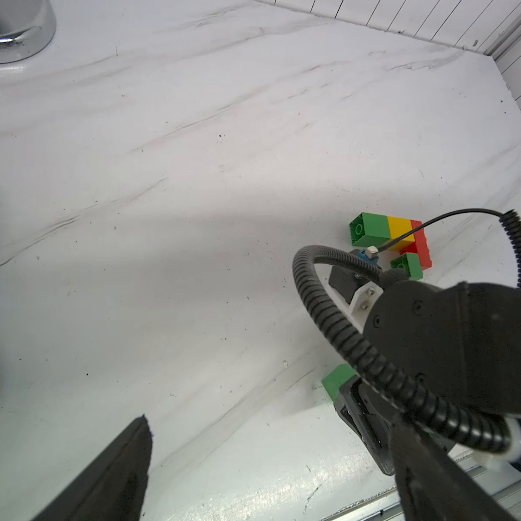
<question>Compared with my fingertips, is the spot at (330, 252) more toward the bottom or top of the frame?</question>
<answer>The spot at (330, 252) is closer to the top edge than the fingertips.</answer>
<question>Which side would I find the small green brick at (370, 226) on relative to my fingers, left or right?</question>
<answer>From what I can see, right.</answer>
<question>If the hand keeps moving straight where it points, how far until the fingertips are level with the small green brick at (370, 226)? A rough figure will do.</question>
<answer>The small green brick at (370, 226) is 11 inches ahead.</answer>
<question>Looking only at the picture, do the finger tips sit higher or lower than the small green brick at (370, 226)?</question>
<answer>The finger tips are lower in the picture.</answer>
